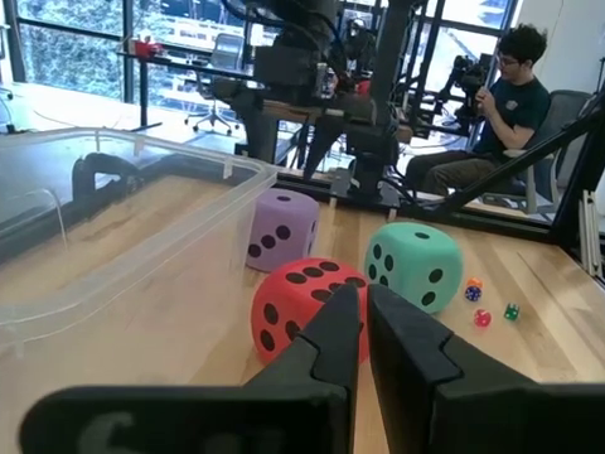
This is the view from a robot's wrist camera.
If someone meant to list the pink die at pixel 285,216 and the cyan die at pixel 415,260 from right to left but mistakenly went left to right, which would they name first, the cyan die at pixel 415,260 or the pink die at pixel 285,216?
the pink die
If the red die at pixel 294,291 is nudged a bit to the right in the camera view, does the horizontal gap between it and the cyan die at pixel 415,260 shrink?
yes
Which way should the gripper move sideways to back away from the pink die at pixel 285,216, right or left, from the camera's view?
right
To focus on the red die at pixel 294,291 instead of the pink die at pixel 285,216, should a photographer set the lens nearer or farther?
nearer
